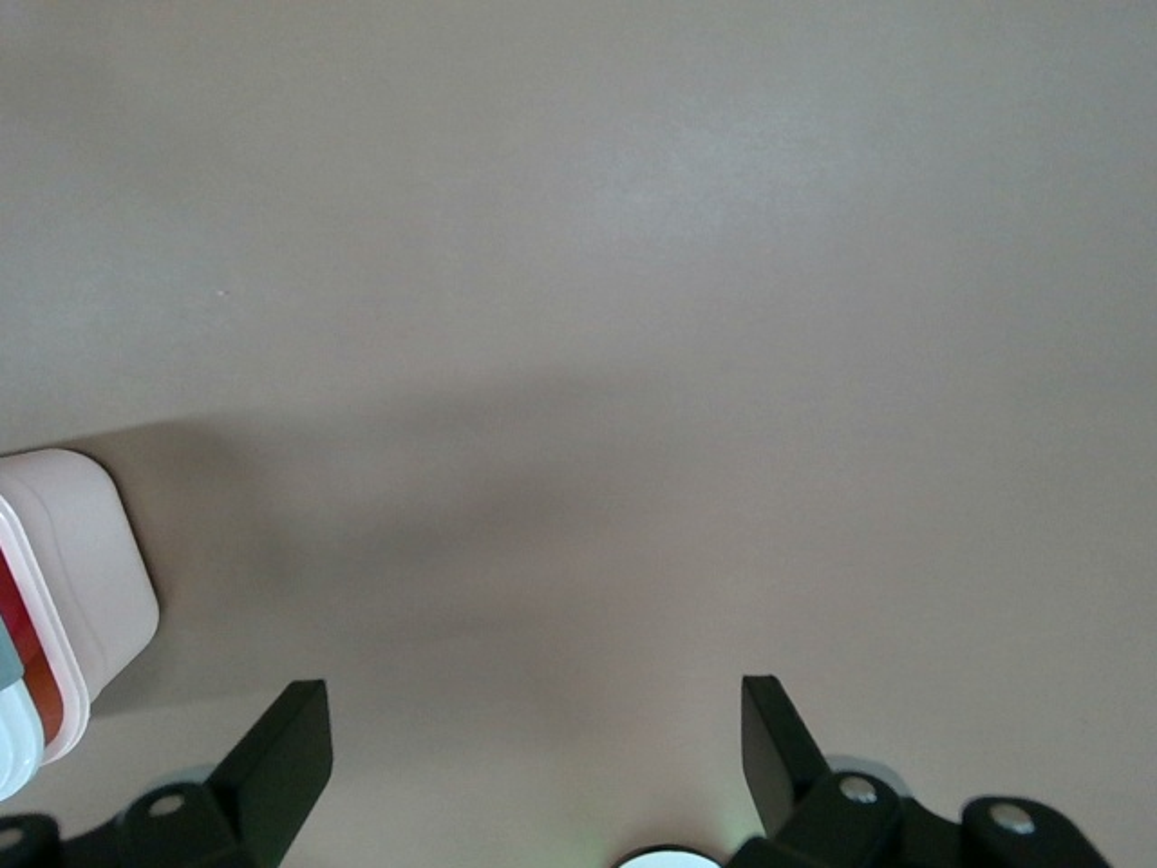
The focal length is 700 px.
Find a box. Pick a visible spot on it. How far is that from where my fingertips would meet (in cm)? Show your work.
Where the fingertips would meet: at (536, 691), depth ≈ 16.4 cm
Box: at (82, 563), depth ≈ 52.8 cm
Forward = object depth - fingertip depth = 52.8 - 16.4 = 36.4 cm
Right of the fingertips ≈ -37.0 cm
Down from the fingertips ≈ 3.7 cm
Distance = √(forward² + right² + down²) = √(36.4² + (-37.0)² + 3.7²) = 52.0 cm
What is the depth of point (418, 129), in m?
0.531
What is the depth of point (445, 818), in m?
0.679
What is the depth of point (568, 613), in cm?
62.2
